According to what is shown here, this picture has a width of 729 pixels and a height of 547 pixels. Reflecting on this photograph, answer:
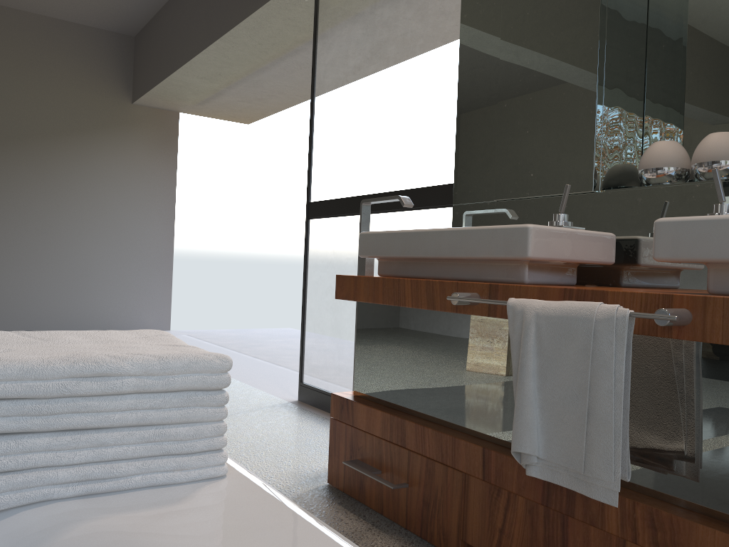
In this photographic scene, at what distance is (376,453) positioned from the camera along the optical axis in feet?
6.26

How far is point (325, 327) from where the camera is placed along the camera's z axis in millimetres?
5740

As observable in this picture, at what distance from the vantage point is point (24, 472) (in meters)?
0.57

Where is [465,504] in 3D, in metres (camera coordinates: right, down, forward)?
(0.25, 0.60, 1.59)

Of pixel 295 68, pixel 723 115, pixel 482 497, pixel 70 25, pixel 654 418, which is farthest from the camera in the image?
pixel 70 25

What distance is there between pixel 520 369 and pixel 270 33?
3625 mm

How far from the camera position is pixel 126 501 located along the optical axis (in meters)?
0.59

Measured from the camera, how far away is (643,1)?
1954mm

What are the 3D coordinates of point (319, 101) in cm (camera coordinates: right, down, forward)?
(-44, -160, 608)

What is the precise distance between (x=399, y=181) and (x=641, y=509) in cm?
418

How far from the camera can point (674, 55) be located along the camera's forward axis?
1.89 meters

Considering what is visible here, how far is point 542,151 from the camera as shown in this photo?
6.54 ft

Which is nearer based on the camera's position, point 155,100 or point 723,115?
point 723,115

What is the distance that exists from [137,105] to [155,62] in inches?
32.6

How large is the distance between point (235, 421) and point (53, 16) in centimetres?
494

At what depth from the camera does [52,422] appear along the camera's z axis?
1.89 feet

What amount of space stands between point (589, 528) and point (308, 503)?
936mm

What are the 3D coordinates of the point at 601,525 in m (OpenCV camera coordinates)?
(0.48, 0.52, 1.27)

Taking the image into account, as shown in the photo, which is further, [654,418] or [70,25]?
[70,25]

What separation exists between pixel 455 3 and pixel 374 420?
280 inches

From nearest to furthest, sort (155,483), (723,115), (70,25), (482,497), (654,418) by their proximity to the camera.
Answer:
(155,483) → (654,418) → (482,497) → (723,115) → (70,25)

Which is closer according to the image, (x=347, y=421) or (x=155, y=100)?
(x=347, y=421)

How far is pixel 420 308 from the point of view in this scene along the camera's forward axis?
1.76 metres
